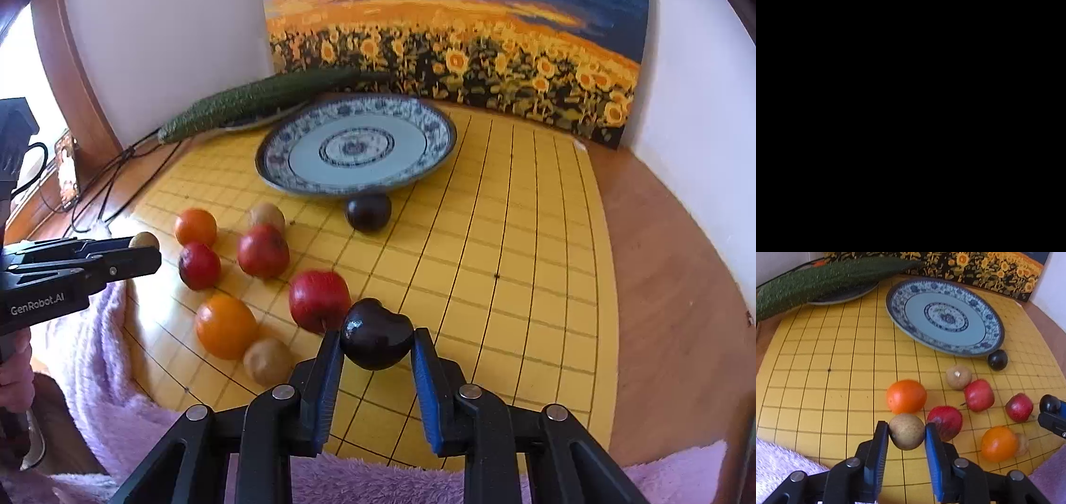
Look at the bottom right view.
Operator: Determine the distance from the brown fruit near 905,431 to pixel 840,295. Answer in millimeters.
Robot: I'd say 211 millimeters.
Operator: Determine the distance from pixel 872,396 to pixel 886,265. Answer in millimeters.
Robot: I'd say 206 millimeters.
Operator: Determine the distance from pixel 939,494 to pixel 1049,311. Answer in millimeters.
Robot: I'd say 540 millimeters.
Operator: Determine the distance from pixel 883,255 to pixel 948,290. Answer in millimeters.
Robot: I'd say 143 millimeters.
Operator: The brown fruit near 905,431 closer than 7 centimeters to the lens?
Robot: Nope
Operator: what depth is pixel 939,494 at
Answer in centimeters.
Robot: Somewhere near 7 centimeters.
